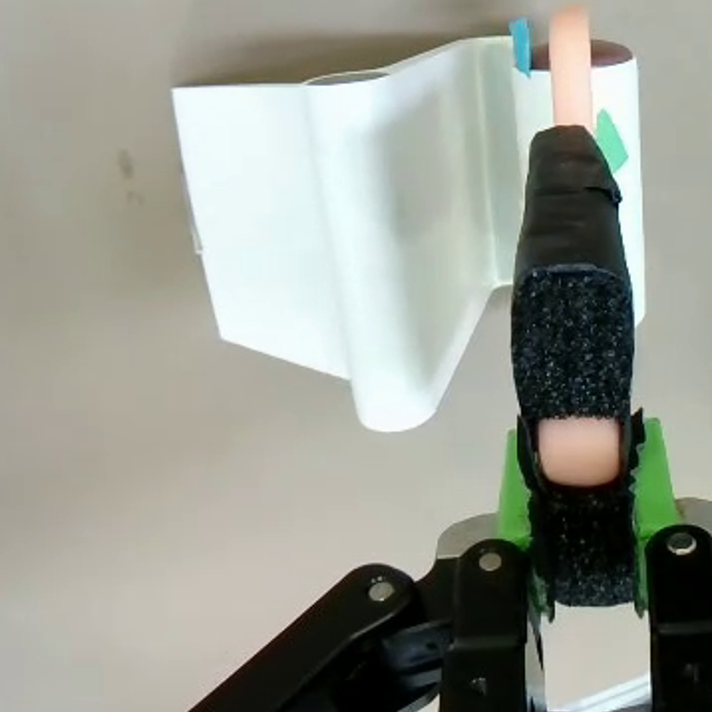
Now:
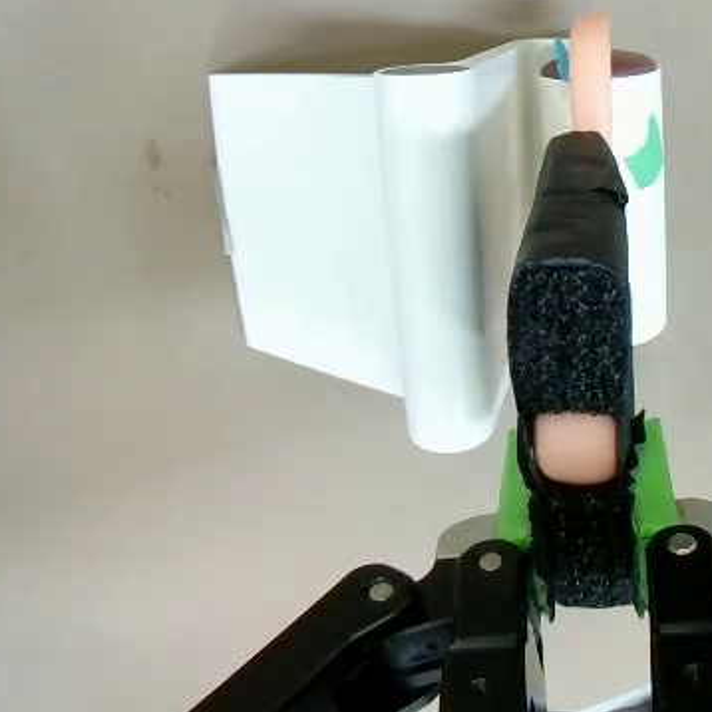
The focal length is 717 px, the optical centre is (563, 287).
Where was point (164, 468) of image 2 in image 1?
[150, 461]
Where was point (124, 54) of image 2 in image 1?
[94, 72]
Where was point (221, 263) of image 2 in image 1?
[192, 262]
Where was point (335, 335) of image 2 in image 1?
[295, 323]
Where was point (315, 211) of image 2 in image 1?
[270, 207]
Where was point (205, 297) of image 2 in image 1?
[180, 295]
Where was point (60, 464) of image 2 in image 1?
[53, 460]
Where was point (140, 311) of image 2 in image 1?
[120, 311]
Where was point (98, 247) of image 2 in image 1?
[78, 252]
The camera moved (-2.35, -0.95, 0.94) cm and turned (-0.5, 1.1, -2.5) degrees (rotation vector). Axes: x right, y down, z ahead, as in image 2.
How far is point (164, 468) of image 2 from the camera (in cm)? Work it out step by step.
Match in image 1: (150, 461)
Lens distortion: too large to triangulate
Estimated depth ≈ 26.3 cm
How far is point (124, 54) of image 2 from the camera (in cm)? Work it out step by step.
Match in image 1: (94, 72)
Lens distortion: too large to triangulate
Estimated depth ≈ 20.1 cm
